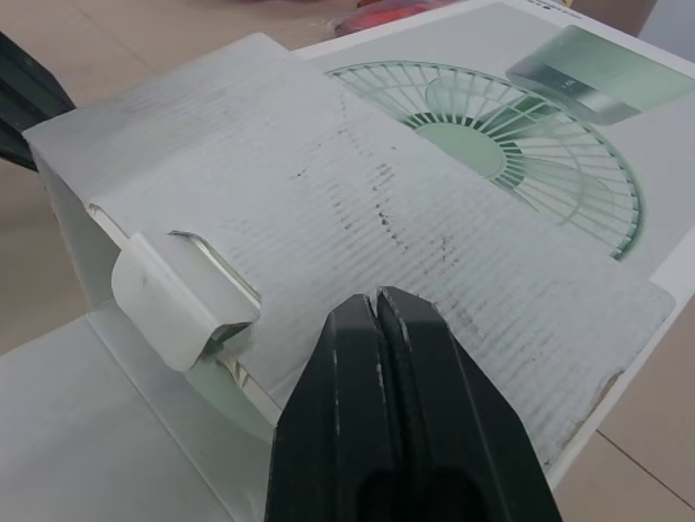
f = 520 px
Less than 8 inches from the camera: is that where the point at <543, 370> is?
yes
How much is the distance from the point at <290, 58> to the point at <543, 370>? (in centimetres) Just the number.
12.8
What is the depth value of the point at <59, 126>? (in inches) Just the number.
5.4
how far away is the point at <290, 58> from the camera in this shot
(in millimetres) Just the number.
172
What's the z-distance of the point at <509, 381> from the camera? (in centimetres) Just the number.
10.0
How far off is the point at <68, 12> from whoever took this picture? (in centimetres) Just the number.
39.0
